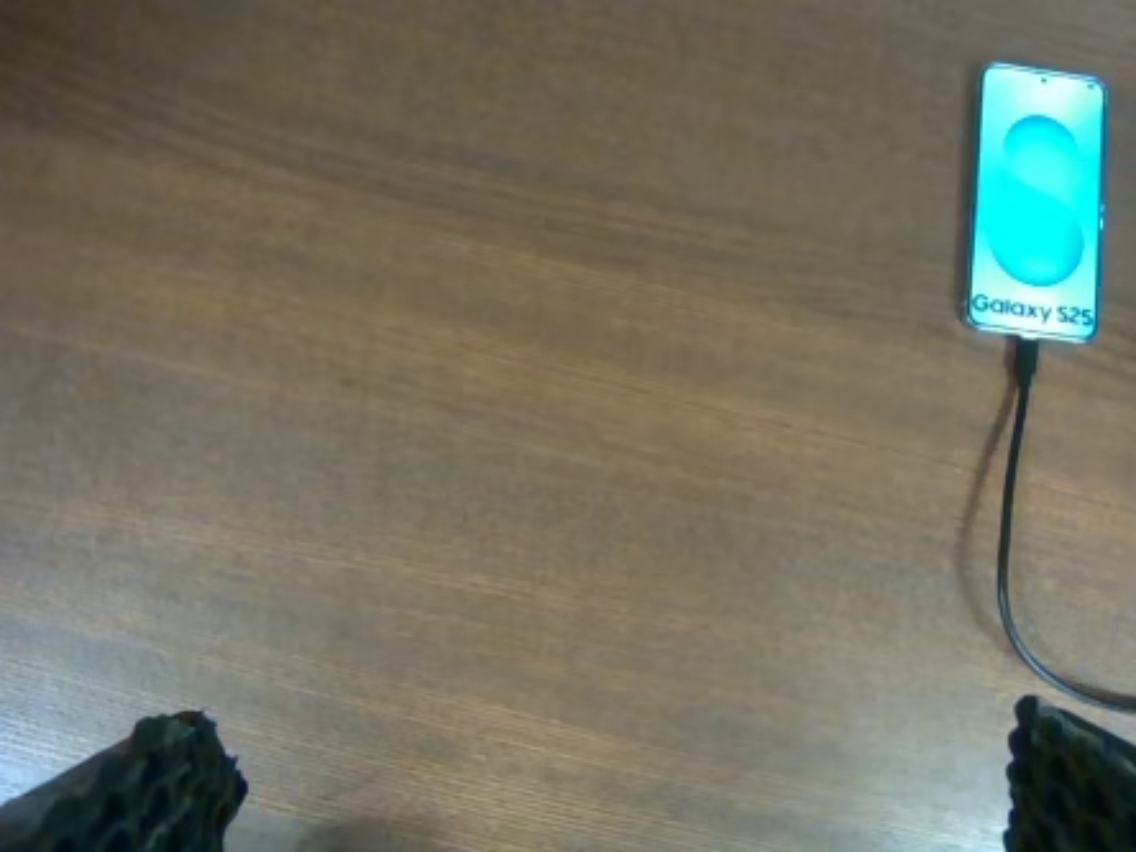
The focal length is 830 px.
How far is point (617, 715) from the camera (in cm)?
38.9
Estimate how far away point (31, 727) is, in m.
0.364
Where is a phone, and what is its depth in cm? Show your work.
Pixel: (1040, 175)
Endpoints: (976, 199), (1103, 206)
Apparent size = √((1103 - 976)² + (206 - 199)²) = 127 px
Real size ≈ 7.0 cm
Distance from the camera = focal length × real size / apparent size = 830 × 7.0 / 127 = 45.7 cm
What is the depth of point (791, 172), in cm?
43.0
